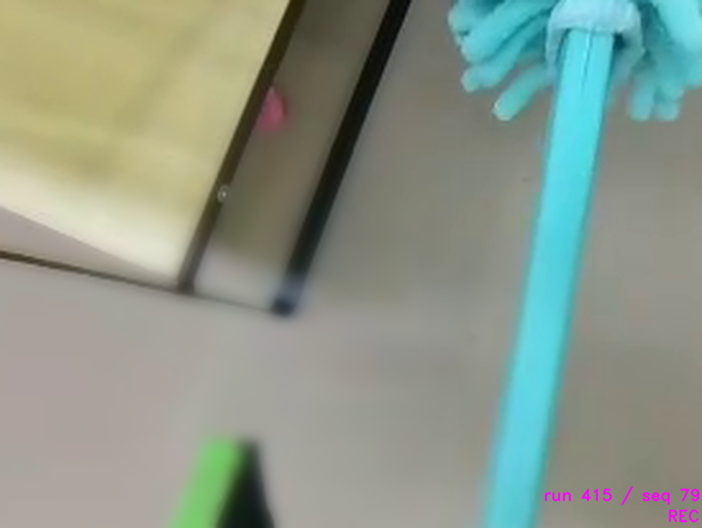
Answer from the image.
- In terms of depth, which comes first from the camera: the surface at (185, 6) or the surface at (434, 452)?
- The surface at (185, 6)
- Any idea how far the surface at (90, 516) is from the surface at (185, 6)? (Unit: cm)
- Approx. 30.7 centimeters
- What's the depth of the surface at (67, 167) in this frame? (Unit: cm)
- Approx. 35.5 centimeters
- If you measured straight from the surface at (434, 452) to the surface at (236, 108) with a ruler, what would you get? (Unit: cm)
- Approx. 21.7 centimeters
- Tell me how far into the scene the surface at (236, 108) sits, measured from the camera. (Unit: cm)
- Approx. 33.6 centimeters
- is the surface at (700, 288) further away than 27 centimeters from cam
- Yes
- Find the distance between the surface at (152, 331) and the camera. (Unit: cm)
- Approx. 51.3 centimeters
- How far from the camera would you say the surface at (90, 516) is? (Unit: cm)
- Approx. 51.3 centimeters
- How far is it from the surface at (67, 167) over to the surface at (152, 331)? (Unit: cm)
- Approx. 17.5 centimeters
